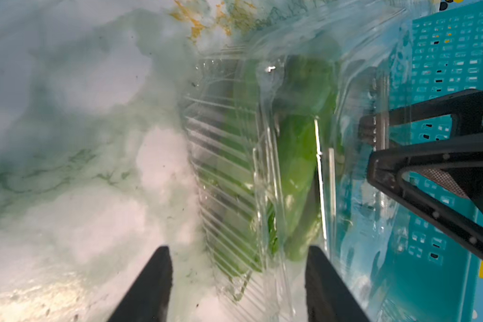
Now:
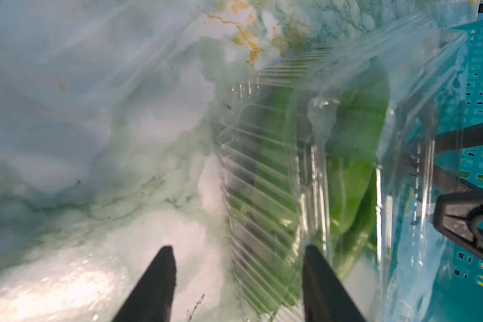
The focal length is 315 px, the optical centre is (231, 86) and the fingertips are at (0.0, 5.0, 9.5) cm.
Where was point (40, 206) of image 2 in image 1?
out of view
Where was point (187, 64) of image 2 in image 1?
[119, 35]
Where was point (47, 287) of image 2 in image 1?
out of view
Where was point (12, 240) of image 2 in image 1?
out of view
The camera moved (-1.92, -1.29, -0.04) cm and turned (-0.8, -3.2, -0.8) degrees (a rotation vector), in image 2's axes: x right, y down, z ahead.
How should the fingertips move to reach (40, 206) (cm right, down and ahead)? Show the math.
Same point in image 1: out of view, so can't triangulate
Estimated depth ≈ 9.4 cm
Right of the camera ≈ -5.8 cm
Down from the camera ≈ 3.4 cm
From the fingertips = (right, down, depth) − fingertips = (-5.8, 3.4, 9.4) − (0.0, 5.0, 9.5) = (-5.8, -1.6, -0.1) cm
Between the fingers? no
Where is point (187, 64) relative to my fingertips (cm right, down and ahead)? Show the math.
Same point in image 1: (119, 35)
Lens distortion: small
With the camera's turn undone = (119, 35) rotated by (0.8, 3.2, 0.8) degrees = (139, 30)
Parallax in x = 139 − 187 = -48 px
Pixels from centre = 139 − 231 = -92 px
Depth = (focal length × move right − pixels from centre × move ahead) ÷ parallax = (315 × (-1.92) − (-92) × (-0.04)) ÷ (-48) = (-604.8 − 3.68) ÷ (-48) = -608.48 ÷ (-48) = 12.7 cm
Right of the camera = (x − centre x) × depth ÷ focal length = (187 − 231) × 12.7 ÷ 315 = -1.8 cm
Down from the camera = (y − centre y) × depth ÷ focal length = (64 − 86) × 12.7 ÷ 315 = -0.9 cm
From the fingertips = (right, down, depth) − fingertips = (-1.8, -0.9, 12.7) − (0.0, 5.0, 9.5) = (-1.8, -5.9, 3.2) cm
Between the fingers? no
